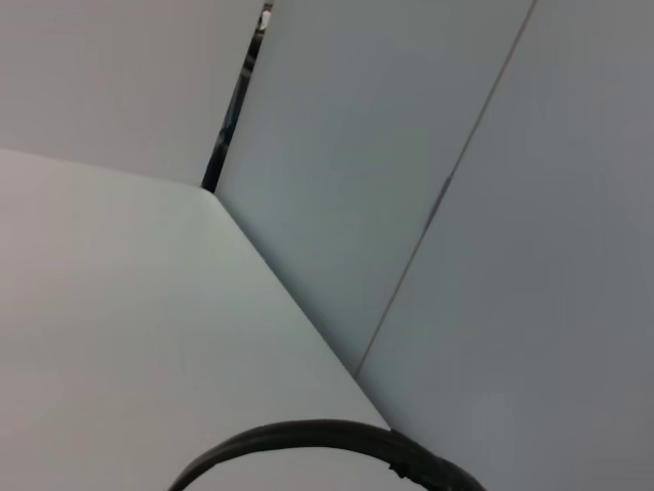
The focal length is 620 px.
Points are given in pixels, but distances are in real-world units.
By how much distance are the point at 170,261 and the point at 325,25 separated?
0.304m

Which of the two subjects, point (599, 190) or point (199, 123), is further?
point (199, 123)

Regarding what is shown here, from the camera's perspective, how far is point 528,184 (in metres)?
0.441

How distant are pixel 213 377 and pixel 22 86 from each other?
42.4 centimetres

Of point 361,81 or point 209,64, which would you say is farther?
point 209,64

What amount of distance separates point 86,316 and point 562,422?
0.357 meters

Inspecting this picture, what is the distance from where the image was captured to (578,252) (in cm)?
40.4

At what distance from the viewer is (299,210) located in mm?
685

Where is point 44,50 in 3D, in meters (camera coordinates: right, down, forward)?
(-0.314, -0.213, 0.677)

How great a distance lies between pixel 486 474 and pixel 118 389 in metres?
0.267

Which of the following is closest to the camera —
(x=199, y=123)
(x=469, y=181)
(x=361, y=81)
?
(x=469, y=181)

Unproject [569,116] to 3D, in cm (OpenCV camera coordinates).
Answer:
(15.9, -8.8, 42.0)

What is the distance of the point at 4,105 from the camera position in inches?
27.12

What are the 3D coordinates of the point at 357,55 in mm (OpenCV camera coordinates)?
(23, -192, 624)

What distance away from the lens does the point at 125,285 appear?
0.552 meters

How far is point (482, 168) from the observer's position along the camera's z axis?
0.477 m

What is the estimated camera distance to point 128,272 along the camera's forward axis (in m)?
0.574

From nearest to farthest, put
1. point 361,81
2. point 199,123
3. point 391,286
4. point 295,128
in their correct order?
point 391,286
point 361,81
point 295,128
point 199,123

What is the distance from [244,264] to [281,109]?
194 millimetres

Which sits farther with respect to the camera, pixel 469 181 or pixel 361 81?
pixel 361 81

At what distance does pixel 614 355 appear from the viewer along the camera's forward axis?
379 mm

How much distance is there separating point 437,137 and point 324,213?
168mm

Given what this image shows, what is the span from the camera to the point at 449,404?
1.579 ft
